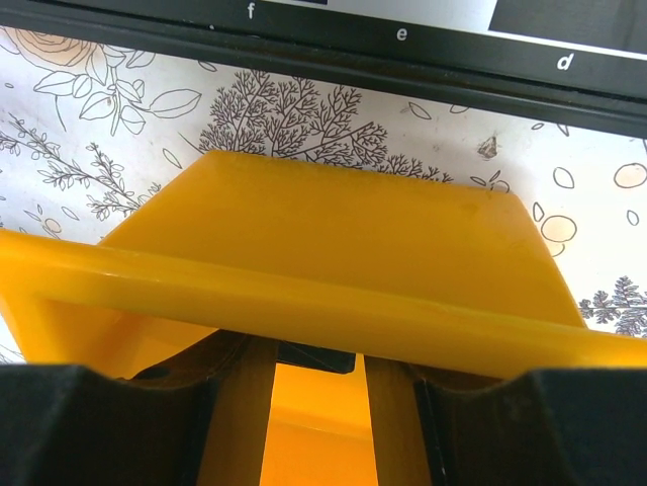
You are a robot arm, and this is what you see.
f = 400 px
Tell me the distance from the viewpoint to the spot at pixel (191,173).
[1] 11.6 centimetres
[2] 22.4 centimetres
Answer: 1
whether the spot at pixel (331,181) is farther from the viewer than the spot at pixel (526,335)
[1] No
[2] Yes
Answer: 2
Pick the farther one: the spot at pixel (149,113) or the spot at pixel (31,360).
[1] the spot at pixel (149,113)
[2] the spot at pixel (31,360)
Answer: 1
How far is the spot at pixel (476,127) from where the picture was taken?
[1] 11.6 centimetres
[2] 36.5 centimetres
[3] 20.6 centimetres
Answer: 1
In the actual world, the spot at pixel (149,113) is how far from the spot at pixel (476,127)?
[1] 10.7 centimetres
[2] 21.4 centimetres
Answer: 1
The spot at pixel (424,138): less than 5 centimetres from camera?
[1] Yes
[2] No
Answer: 2
